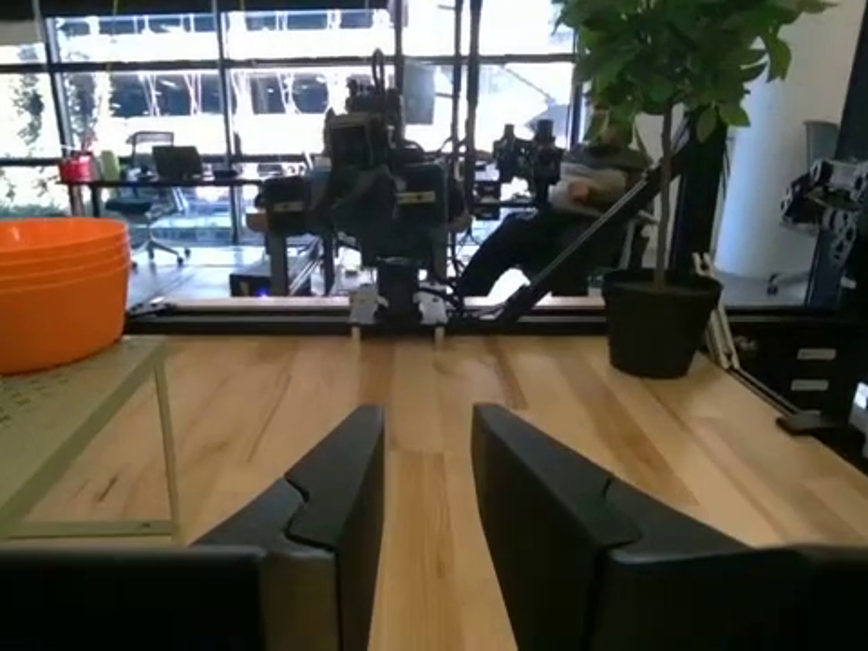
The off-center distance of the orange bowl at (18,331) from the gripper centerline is 18.8 centimeters to the left.
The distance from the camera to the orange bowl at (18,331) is 28.7 centimeters.
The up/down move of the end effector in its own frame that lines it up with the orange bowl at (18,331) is 4.3 centimeters down.
